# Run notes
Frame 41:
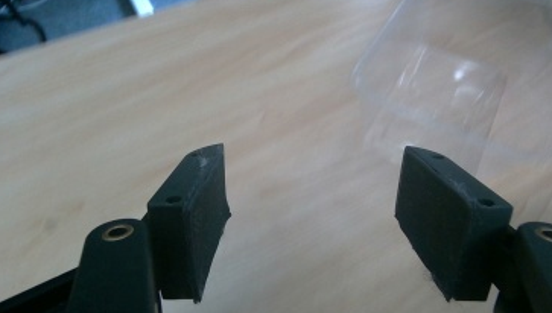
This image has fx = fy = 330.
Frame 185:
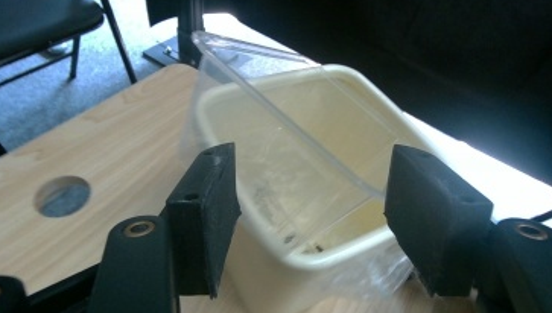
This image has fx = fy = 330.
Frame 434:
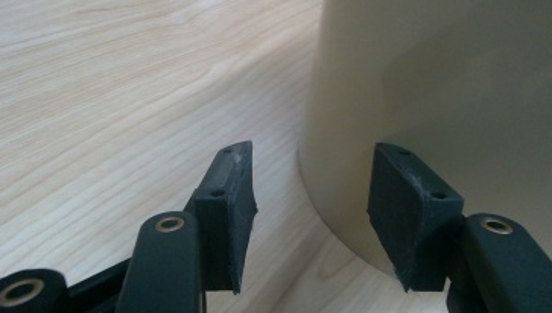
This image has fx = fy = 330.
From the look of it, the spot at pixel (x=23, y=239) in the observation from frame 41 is 21.2 cm from the camera.
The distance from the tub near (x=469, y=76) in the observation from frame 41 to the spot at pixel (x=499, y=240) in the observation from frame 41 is 25.6 cm.
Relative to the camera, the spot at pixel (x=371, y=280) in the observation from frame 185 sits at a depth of 20.9 cm.
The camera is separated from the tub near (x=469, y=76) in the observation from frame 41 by 28.2 cm.
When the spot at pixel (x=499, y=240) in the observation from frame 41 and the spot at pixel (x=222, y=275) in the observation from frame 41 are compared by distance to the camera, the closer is the spot at pixel (x=499, y=240) in the observation from frame 41.
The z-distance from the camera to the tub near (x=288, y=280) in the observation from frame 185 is 18.9 cm.
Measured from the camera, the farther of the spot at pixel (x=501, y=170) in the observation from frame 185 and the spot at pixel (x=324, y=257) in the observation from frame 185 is the spot at pixel (x=501, y=170) in the observation from frame 185.
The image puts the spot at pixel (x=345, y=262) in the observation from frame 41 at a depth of 19.6 cm.
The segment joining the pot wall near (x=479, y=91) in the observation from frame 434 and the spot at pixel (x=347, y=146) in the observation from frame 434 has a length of 4.7 cm.
